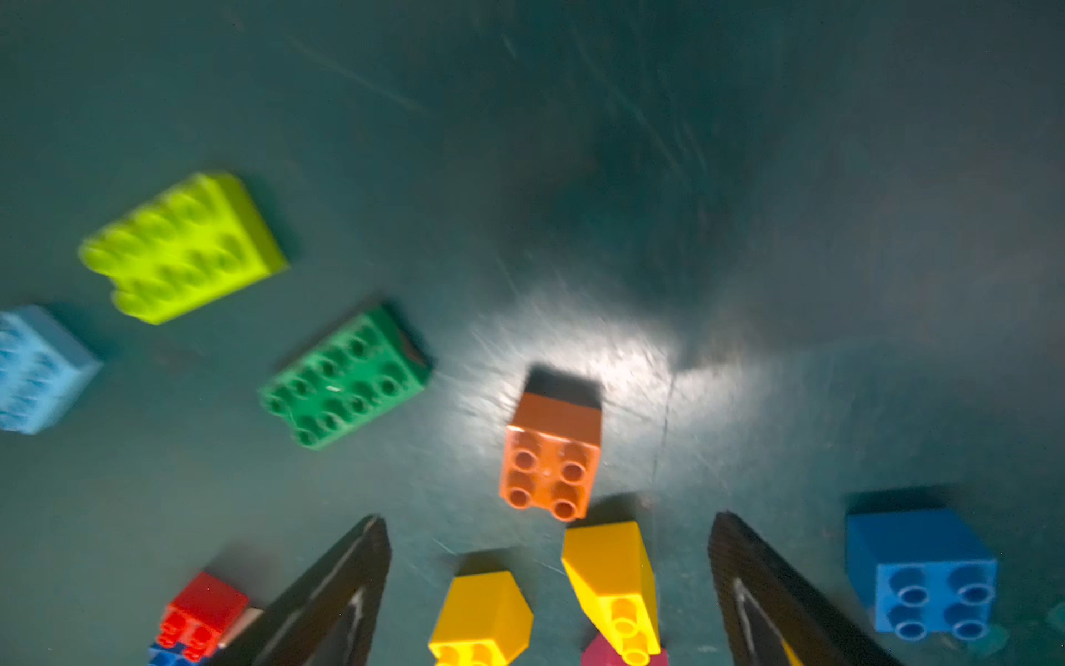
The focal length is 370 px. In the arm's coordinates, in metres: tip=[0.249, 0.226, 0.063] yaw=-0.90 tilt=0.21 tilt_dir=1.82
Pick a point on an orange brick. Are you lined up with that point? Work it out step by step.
Orange brick: at (550, 462)
Spot straight below the gripper: (561, 447)
Offset right in the picture: about -0.004 m
Offset up in the picture: about -0.006 m
Picture right, in the arm's axes = (cos(yaw), sin(yaw)) = (cos(-0.90), sin(-0.90)) = (0.622, -0.783)
Picture up, in the arm's axes = (-sin(yaw), cos(yaw)) = (0.783, 0.622)
Move = offset right * picture right + offset up * picture up = -0.004 * (0.622, -0.783) + (-0.006) * (0.783, 0.622) = (-0.007, -0.001) m
Goal = tip + move = (0.249, 0.226) + (-0.007, -0.001) = (0.242, 0.225) m
Distance to move = sqrt((-0.007)^2 + (-0.001)^2) = 0.007 m
Lined up (within 0.02 m)? 0.007 < 0.02, so yes
